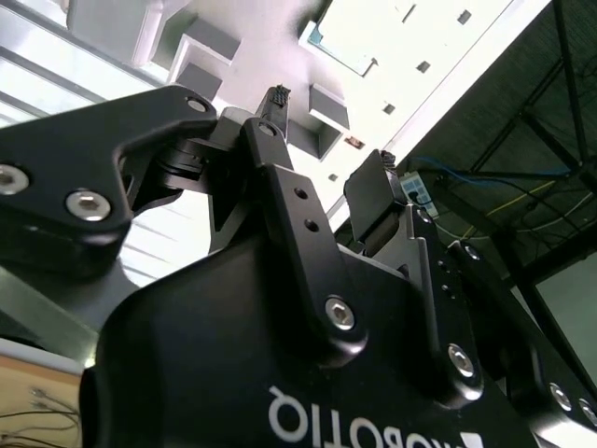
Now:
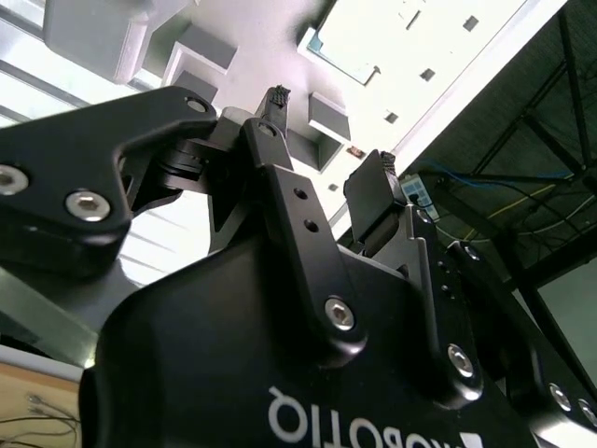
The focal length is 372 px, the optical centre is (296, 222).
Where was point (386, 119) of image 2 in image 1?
[384, 110]
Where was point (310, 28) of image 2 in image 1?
[310, 21]
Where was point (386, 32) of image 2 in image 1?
[383, 25]
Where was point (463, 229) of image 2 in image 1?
[462, 226]
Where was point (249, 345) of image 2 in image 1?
on the gripper
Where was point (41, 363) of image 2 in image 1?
[43, 357]
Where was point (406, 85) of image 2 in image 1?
[403, 76]
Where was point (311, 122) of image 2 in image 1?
[311, 111]
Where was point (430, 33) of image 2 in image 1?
[425, 26]
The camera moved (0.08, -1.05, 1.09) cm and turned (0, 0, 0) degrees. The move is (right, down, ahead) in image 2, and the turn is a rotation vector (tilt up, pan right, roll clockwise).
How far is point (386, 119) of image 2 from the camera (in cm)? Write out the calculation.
Same point in image 1: (384, 110)
Lens distortion: small
Without the rotation = (384, 110) rotated by (0, 0, 0) degrees = (384, 110)
Parallax in y = 110 - 119 = -9 px, too small to triangulate
Estimated depth ≈ 28.9 cm
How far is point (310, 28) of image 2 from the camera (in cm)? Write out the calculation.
Same point in image 1: (310, 21)
Lens distortion: small
Without the rotation = (310, 21) rotated by (0, 0, 0) degrees = (310, 21)
Parallax in y = 21 - 28 = -7 px, too small to triangulate
Estimated depth ≈ 23.2 cm
